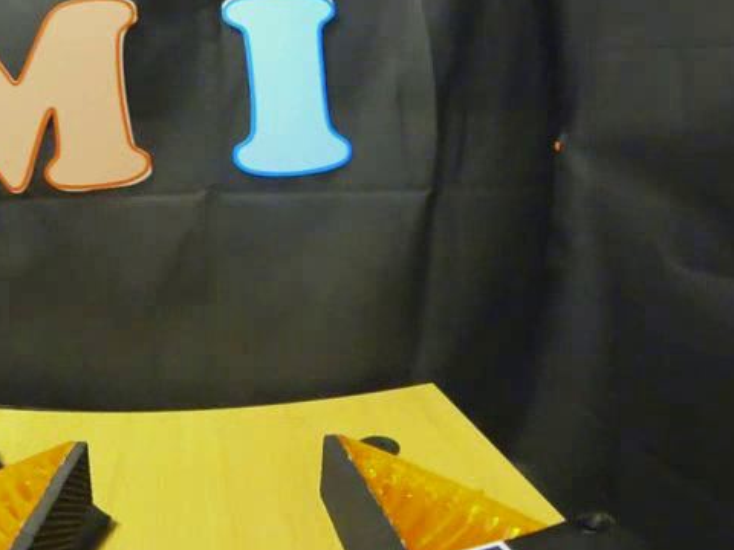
Report the depth value at the surface at 282,25. Measure in metres. Answer: 0.577m
What's the z-distance of the surface at 135,122 from the camera (metres)? Answer: 0.557m
What's the distance from my viewpoint to the surface at 170,352 (metres)? Answer: 0.644m
Which is more close to camera, the surface at 142,430 or the surface at 606,313? Answer: the surface at 142,430
If I'm looking through this camera, how far away is the surface at 147,384 (metres)? Answer: 0.646m
how far the surface at 77,419 from the surface at 606,313
Measure in metres. Answer: 0.782m
